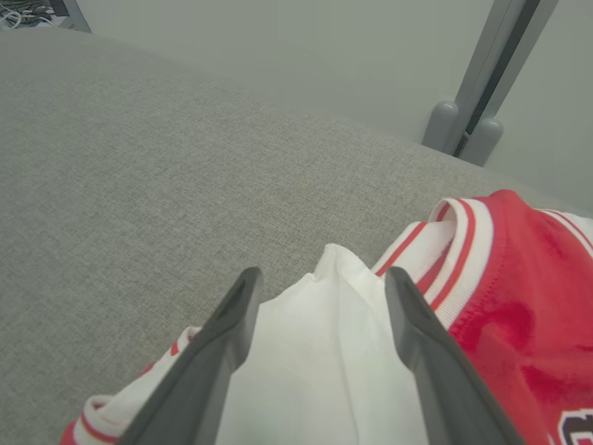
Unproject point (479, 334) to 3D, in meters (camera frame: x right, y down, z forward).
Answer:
(0.068, 0.042, 0.106)

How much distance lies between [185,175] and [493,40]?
443mm

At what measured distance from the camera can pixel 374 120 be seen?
583 mm

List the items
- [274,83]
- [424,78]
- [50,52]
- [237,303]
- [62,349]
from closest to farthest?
[237,303] < [62,349] < [50,52] < [424,78] < [274,83]

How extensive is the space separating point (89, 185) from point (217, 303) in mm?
117

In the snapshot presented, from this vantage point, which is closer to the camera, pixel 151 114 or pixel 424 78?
pixel 151 114

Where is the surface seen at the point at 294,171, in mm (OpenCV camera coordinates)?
(-1, -33, 202)

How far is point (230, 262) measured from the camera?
15.5cm

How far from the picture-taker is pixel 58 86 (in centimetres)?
27.3

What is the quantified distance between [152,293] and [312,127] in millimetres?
165

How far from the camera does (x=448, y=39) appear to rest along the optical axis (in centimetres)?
42.9

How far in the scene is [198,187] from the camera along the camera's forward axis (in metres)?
0.190

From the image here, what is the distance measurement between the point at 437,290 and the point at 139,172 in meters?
0.183

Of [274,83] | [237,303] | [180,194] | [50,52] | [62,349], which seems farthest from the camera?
[274,83]

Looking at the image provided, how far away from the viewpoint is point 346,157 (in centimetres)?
21.7

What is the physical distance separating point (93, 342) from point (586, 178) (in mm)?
618

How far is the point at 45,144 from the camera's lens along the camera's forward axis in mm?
218

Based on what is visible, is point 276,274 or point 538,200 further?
point 538,200

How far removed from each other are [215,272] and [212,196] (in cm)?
5.2

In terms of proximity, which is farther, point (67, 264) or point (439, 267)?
point (67, 264)

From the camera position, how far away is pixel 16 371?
12.4 cm

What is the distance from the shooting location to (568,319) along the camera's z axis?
0.364 ft

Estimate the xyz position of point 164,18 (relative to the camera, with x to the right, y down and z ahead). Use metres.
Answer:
(-0.290, -0.445, 0.712)
